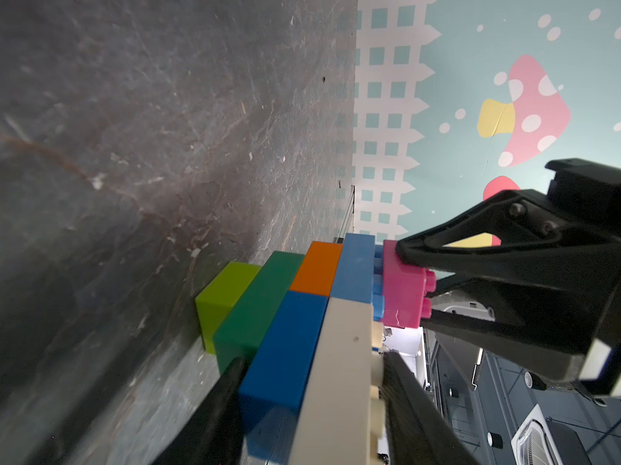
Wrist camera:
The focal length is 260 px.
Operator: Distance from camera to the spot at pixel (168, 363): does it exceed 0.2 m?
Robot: no
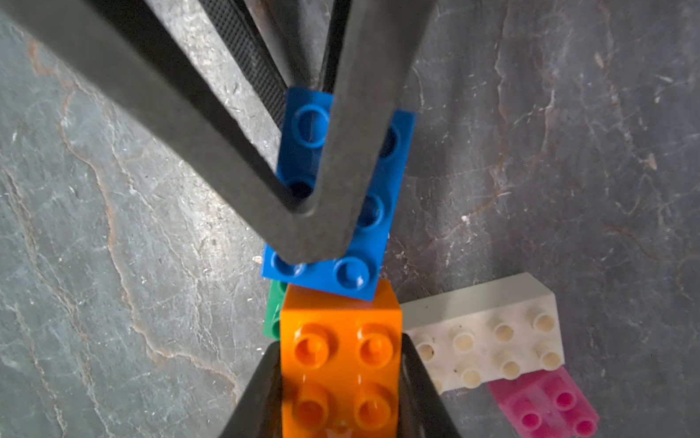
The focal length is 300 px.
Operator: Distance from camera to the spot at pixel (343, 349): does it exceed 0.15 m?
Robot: no
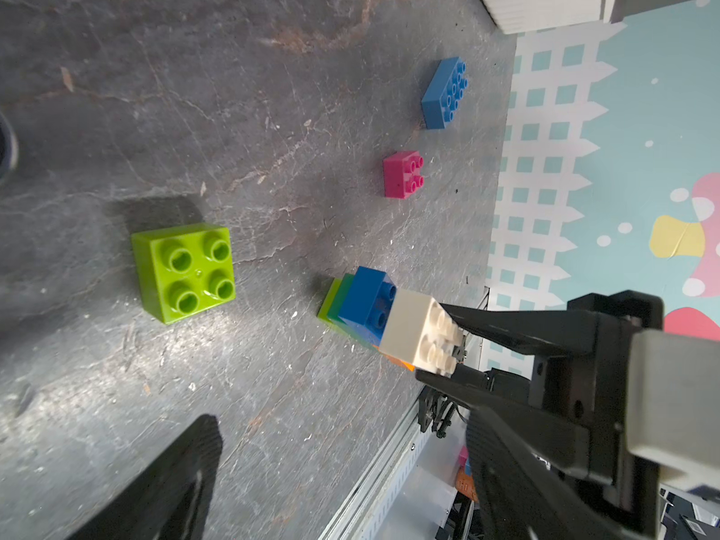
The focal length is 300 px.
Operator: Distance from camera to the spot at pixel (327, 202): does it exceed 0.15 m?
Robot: yes
